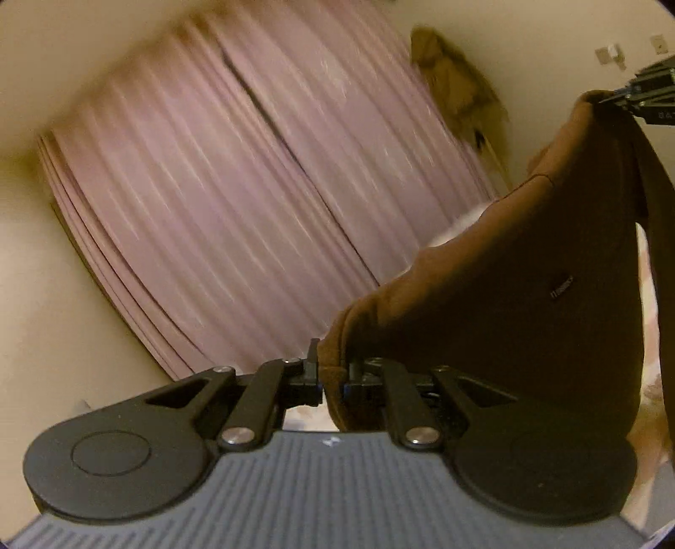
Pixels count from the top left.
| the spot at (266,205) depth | 1666 millimetres |
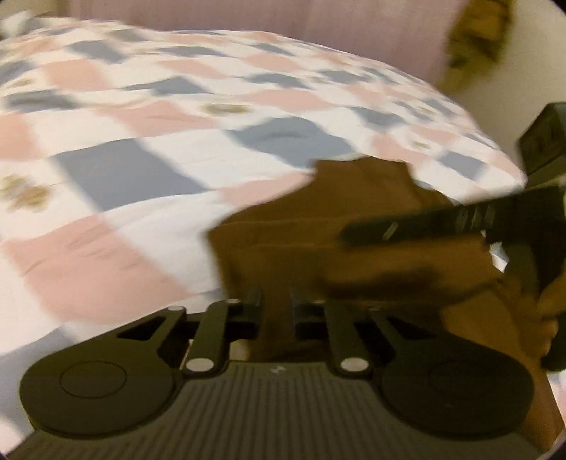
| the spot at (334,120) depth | 466 millimetres |
